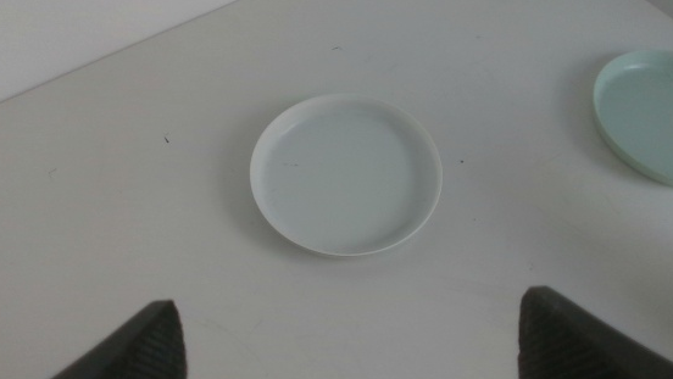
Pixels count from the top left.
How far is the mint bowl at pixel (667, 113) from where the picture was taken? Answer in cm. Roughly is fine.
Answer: around 60 cm
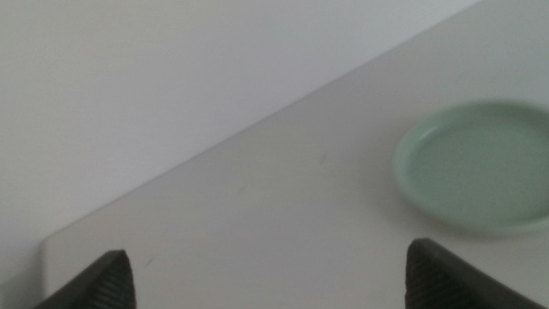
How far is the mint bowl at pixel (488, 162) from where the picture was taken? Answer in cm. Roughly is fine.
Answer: around 48 cm
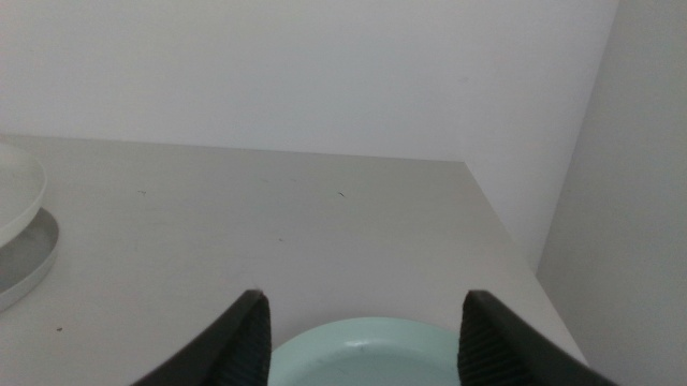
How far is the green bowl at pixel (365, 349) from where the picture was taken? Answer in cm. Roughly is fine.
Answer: around 33 cm
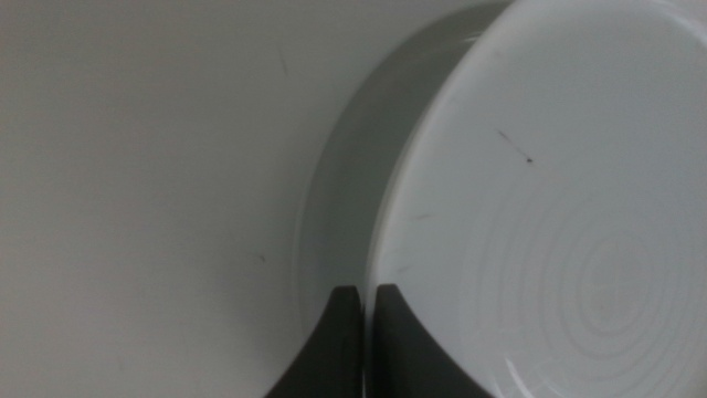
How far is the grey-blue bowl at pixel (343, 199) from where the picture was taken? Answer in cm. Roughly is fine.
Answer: around 18 cm
